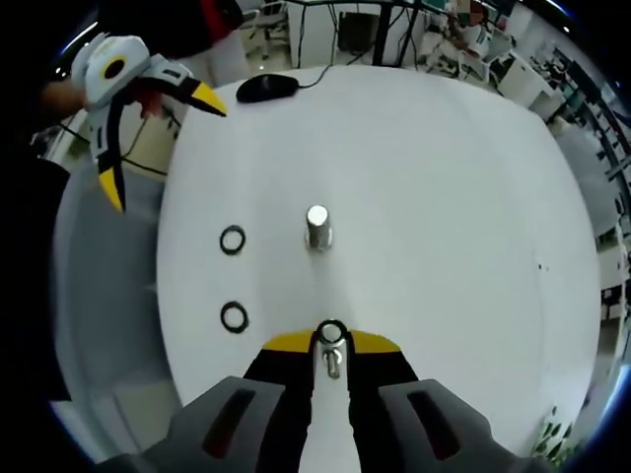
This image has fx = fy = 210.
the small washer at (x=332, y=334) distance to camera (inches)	4.7
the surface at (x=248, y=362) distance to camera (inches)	7.4
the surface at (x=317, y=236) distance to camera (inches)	7.3
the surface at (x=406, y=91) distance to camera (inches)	11.8
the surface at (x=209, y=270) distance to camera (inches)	8.4
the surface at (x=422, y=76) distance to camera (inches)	12.6
